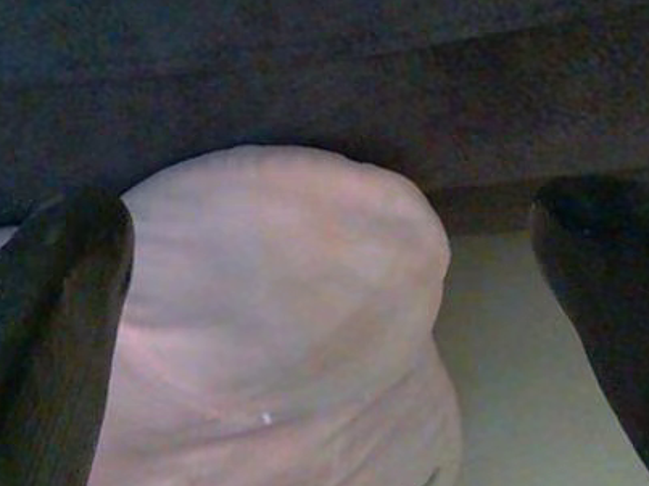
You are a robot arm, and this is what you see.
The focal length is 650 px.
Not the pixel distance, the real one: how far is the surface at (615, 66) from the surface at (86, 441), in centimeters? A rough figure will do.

around 17cm

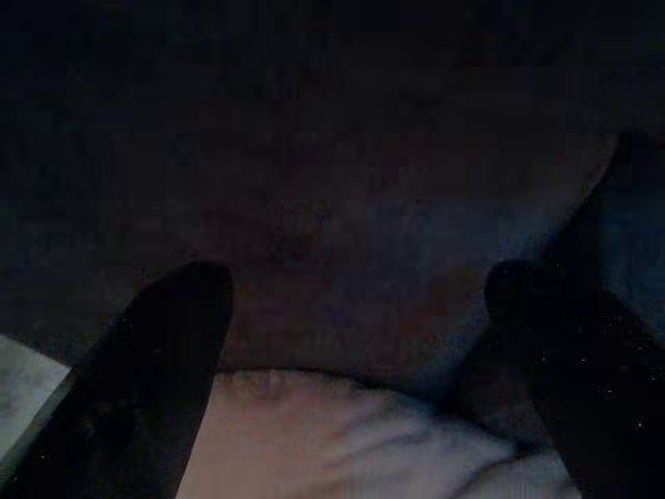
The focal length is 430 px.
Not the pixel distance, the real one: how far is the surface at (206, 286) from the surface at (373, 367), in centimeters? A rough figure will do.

around 11cm

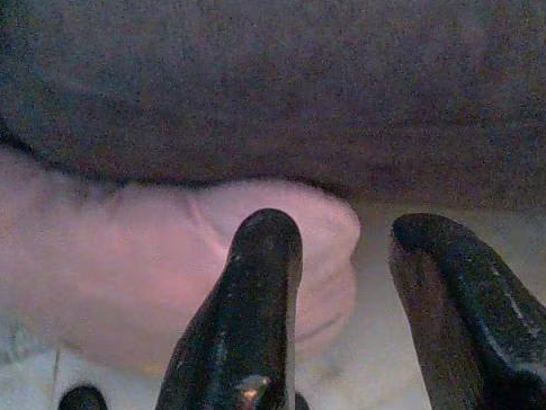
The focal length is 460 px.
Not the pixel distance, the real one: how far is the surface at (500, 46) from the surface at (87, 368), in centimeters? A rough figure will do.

around 67cm

